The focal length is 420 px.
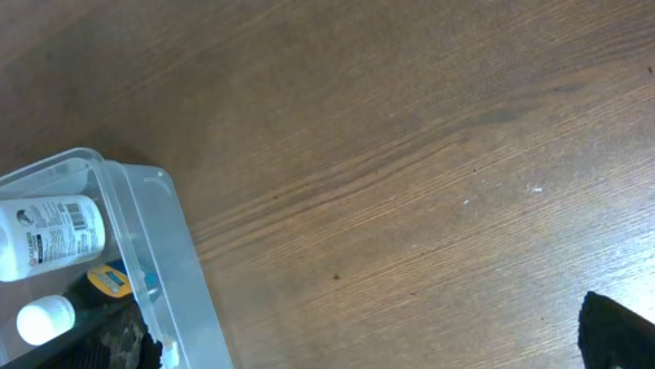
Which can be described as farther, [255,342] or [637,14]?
[255,342]

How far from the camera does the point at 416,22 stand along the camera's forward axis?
347 mm

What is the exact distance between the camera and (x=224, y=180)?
391mm

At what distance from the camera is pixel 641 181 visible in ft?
1.028

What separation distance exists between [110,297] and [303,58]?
255mm

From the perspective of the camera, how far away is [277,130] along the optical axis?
377 mm

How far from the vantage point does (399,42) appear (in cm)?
35.0

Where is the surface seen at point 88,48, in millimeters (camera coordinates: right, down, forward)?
(-236, -135, 418)

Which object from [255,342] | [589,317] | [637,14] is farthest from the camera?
[255,342]

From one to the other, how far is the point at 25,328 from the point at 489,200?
35.4cm

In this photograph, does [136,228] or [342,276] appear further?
[342,276]

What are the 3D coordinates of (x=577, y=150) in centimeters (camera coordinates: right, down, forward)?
(19.9, -2.7, 32.2)

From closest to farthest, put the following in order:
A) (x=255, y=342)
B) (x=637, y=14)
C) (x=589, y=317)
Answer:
(x=589, y=317), (x=637, y=14), (x=255, y=342)

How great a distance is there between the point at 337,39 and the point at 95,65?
244 mm

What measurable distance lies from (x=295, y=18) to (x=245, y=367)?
319mm

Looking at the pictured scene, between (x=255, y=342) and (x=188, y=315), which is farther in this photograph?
(x=255, y=342)

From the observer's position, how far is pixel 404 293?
0.358 m

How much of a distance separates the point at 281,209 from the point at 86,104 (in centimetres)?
22.6

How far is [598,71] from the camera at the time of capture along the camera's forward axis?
1.039 feet

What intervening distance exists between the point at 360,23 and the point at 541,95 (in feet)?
0.529

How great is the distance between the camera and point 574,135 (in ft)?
1.059

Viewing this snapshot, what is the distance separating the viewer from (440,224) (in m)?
0.349

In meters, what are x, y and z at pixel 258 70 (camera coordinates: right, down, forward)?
(-0.062, -0.103, 0.379)
